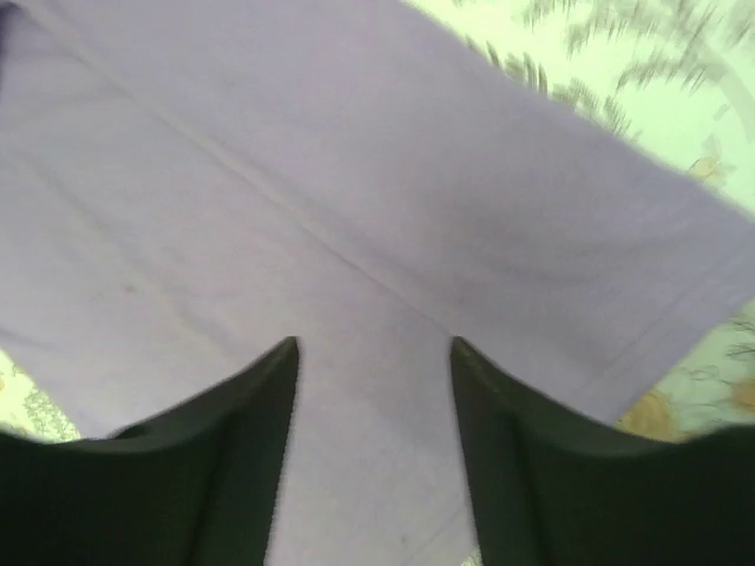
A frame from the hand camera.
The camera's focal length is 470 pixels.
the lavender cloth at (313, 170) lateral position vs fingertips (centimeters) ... 3.6 left
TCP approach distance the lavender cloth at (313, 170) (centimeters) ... 13.6
